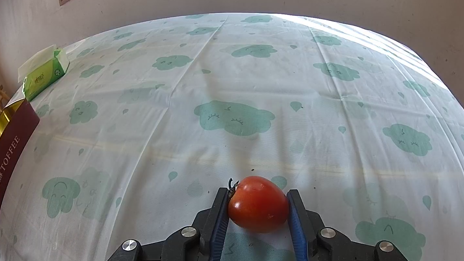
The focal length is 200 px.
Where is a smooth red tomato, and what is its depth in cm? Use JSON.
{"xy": [258, 206], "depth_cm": 9.9}
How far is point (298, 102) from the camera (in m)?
0.20
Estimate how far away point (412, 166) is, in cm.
14.7
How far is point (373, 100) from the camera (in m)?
0.21
